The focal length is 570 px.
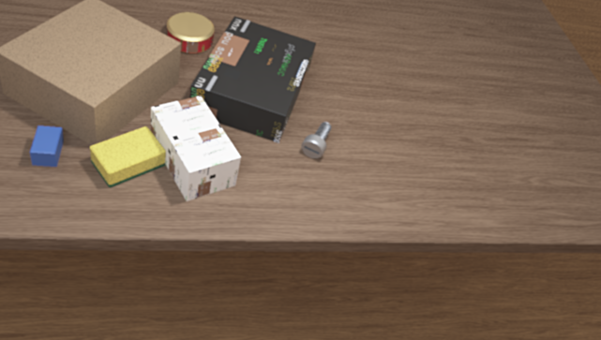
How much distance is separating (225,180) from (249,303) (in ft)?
2.601

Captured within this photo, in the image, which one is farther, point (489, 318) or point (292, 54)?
point (489, 318)

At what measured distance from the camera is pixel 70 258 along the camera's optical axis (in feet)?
5.003

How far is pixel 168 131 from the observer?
2.670 ft

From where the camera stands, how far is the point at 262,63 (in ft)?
3.156

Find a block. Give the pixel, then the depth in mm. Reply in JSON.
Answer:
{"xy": [47, 146], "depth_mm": 797}

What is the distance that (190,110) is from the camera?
2.793ft

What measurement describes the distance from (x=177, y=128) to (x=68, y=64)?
0.615 feet

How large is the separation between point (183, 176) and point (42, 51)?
28.5 centimetres

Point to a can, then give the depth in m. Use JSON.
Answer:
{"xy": [191, 32], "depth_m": 1.023}

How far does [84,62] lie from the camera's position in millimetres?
844

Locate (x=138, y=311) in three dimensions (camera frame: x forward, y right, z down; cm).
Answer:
(146.8, -41.4, 36.1)

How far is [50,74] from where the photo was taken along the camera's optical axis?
81.3 centimetres

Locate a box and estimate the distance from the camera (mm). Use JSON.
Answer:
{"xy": [254, 78], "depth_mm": 933}

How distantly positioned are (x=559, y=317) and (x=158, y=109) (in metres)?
1.429

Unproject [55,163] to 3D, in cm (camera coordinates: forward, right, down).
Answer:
(80.7, -34.4, -0.9)

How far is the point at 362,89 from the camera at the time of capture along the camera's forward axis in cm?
107.3

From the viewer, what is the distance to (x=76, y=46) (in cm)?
86.3

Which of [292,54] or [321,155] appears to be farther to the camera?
[292,54]

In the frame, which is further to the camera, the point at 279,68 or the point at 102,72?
the point at 279,68
